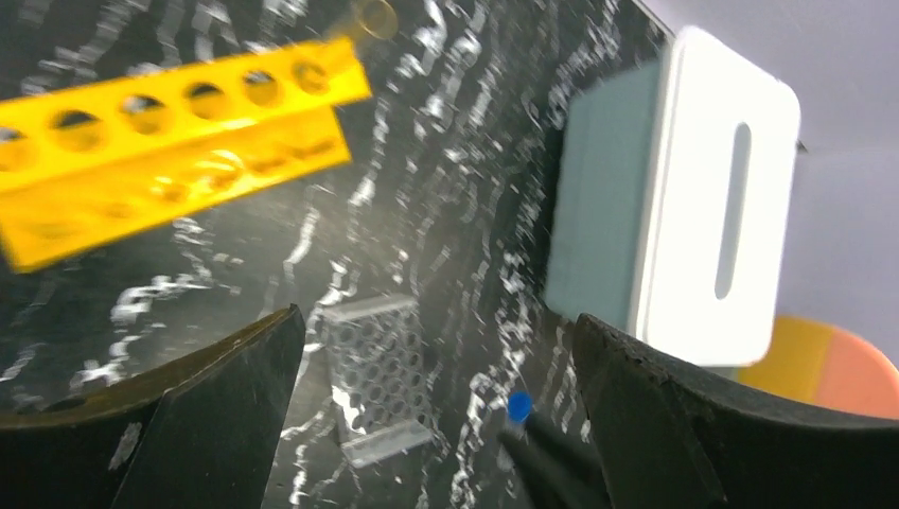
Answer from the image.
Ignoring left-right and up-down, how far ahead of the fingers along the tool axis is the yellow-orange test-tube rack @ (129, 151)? 12 cm along the approach axis.
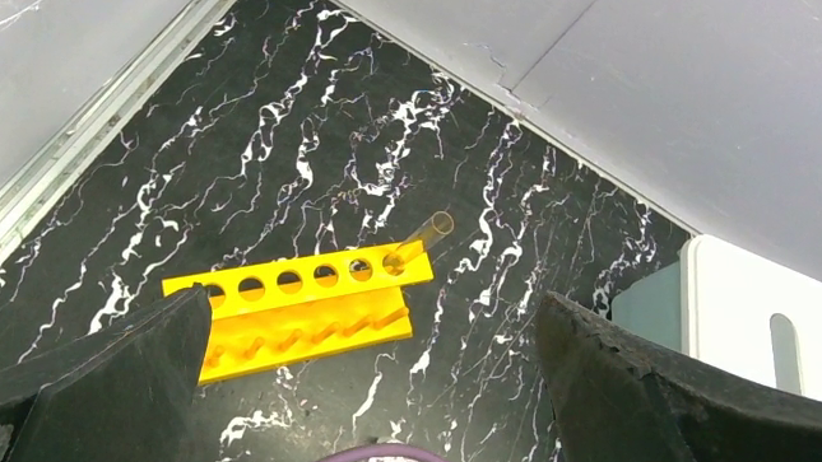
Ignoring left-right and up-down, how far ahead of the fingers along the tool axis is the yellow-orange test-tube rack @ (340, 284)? 19 cm along the approach axis.
